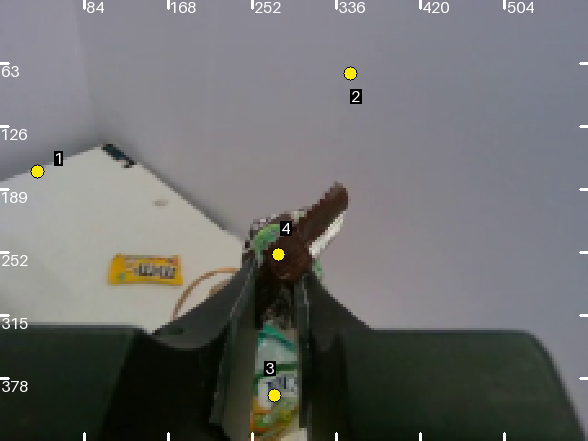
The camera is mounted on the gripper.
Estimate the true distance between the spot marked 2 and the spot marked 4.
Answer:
Best guess: 43.7 centimeters.
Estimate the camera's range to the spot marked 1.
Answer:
I'd say 84.4 centimeters.
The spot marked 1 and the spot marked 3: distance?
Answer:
Estimated: 80.3 centimeters.
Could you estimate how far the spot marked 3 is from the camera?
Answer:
The depth is 39.9 centimeters.
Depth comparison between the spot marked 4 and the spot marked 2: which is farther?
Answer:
It's the spot marked 2.
